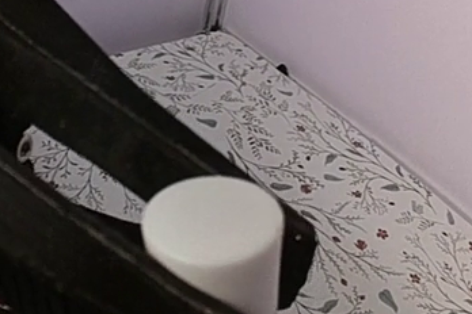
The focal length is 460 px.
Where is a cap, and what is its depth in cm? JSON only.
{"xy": [213, 241], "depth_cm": 4.8}
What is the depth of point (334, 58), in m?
0.75
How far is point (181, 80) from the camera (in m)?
0.74
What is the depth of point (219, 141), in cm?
64.0
